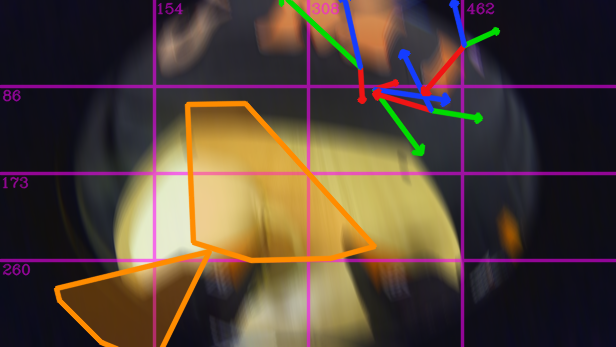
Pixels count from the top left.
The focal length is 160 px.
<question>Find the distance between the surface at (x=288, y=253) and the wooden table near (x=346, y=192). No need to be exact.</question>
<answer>26 cm</answer>
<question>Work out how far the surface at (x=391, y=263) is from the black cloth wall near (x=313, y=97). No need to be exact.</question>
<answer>49 cm</answer>
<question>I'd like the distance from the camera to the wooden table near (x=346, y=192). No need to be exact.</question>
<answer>44 cm</answer>
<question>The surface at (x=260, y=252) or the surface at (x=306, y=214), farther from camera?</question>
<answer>The surface at (x=306, y=214)</answer>
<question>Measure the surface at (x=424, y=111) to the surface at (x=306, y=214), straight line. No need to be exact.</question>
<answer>63 cm</answer>
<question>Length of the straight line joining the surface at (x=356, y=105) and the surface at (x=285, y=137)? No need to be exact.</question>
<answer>30 cm</answer>
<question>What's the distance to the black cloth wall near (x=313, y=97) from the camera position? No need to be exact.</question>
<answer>42 cm</answer>
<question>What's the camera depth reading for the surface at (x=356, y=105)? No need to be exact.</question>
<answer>45 cm</answer>
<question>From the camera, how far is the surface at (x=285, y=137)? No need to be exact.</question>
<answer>59 cm</answer>
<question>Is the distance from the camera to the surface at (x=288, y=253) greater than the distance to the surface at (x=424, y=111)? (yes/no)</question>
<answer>No</answer>
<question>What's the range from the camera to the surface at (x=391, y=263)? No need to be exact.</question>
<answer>9 cm</answer>
